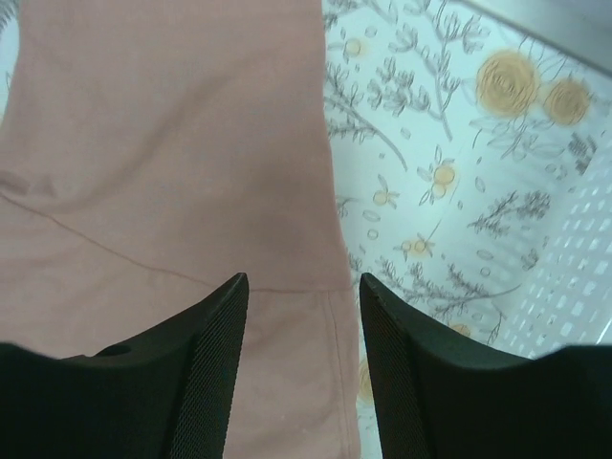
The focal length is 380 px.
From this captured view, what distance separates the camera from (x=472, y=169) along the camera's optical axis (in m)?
0.233

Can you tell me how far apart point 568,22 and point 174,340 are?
27.7 centimetres

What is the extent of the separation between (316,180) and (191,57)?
0.100m

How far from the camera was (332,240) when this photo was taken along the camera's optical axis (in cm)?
23.4

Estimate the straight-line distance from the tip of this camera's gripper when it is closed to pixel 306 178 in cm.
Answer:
9.4

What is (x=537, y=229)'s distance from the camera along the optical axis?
9.49 inches

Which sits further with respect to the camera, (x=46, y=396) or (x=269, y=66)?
(x=269, y=66)

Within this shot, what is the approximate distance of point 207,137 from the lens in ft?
0.723

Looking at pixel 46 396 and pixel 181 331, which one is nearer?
pixel 46 396

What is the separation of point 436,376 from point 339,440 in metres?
0.226

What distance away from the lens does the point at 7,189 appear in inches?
8.56

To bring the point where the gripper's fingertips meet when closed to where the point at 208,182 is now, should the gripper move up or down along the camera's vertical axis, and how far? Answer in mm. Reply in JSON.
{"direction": "up", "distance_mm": 50}

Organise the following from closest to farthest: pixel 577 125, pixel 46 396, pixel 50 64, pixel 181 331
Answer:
1. pixel 46 396
2. pixel 181 331
3. pixel 50 64
4. pixel 577 125

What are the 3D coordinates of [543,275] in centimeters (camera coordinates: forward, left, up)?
(23.3, -14.9, -2.6)

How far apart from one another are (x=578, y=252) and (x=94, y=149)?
0.279 metres

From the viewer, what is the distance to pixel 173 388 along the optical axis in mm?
68

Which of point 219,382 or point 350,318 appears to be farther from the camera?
point 350,318

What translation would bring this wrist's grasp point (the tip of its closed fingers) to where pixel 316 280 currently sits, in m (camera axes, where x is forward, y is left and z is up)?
(0.088, -0.007, -0.010)

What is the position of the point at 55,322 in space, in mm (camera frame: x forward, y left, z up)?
(231, 155, -55)

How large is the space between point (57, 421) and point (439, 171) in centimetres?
22.7

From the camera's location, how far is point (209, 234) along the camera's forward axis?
229 millimetres

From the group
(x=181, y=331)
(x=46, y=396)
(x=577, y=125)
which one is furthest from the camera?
(x=577, y=125)

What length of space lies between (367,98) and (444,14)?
6.5 cm

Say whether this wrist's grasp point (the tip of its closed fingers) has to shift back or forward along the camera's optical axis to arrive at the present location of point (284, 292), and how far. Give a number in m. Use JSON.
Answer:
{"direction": "forward", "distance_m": 0.088}

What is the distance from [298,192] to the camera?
0.228 meters

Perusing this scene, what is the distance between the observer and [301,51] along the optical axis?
0.216m

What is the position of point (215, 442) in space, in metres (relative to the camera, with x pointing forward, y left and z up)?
(0.098, 0.024, -0.055)
